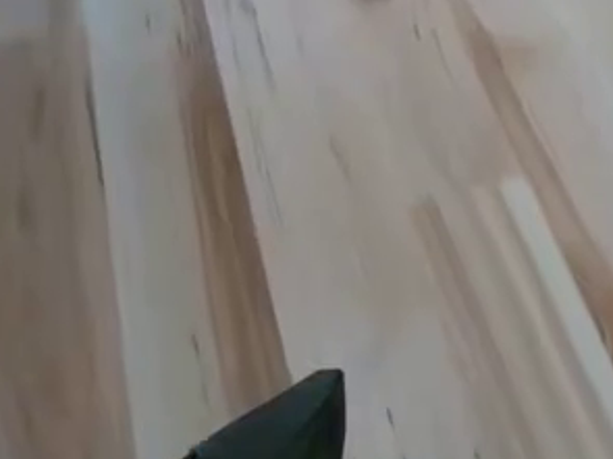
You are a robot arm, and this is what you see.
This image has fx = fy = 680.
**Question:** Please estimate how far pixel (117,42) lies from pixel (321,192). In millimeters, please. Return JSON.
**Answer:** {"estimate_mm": 106}

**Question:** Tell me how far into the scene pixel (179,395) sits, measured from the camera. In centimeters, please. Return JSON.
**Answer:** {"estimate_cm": 19.6}

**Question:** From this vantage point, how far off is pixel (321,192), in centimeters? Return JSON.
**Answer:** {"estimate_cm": 22.4}

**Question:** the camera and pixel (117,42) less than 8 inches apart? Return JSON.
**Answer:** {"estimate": false}

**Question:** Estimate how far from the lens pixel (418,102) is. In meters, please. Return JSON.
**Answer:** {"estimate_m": 0.238}

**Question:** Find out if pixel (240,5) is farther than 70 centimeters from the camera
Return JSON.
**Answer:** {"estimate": false}

